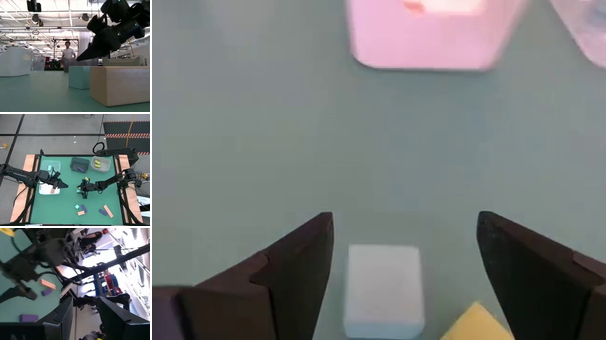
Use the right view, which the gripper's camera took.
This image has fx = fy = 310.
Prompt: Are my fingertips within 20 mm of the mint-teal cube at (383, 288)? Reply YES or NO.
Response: NO

